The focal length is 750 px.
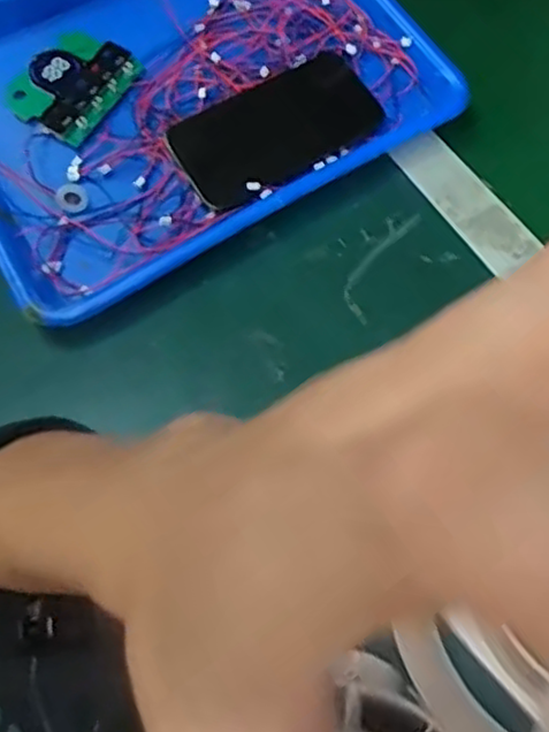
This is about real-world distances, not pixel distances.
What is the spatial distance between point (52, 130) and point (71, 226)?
6.9 cm

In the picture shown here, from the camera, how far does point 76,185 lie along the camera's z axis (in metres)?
0.486

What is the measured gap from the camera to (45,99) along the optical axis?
0.499 metres

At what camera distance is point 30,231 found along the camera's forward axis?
47.8cm

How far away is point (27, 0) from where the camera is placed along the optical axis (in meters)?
0.505

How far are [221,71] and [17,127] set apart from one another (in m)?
0.147

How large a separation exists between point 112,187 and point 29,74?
104 mm

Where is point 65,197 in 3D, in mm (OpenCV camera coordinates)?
(-136, -110, 480)

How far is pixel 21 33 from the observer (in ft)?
1.680

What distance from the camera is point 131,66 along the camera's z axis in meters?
0.508

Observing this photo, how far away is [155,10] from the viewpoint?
1.777 feet

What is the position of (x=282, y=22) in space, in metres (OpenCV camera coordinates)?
(0.005, -0.256, 0.525)

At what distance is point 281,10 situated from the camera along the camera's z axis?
1.719 feet

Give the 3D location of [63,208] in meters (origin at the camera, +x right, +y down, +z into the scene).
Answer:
(-0.137, -0.103, 0.483)

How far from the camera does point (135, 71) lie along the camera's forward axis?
0.510 m
